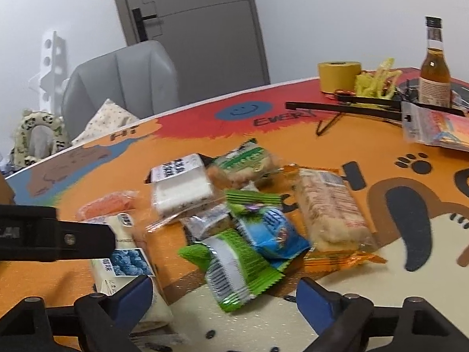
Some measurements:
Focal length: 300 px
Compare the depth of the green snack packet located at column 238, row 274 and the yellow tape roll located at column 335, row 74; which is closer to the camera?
green snack packet
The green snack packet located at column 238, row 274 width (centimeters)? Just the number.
4.5
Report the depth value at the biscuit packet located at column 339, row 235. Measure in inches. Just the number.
6.5
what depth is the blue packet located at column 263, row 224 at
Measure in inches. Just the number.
7.5
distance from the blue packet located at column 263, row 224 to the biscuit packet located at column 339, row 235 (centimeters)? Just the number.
5.0
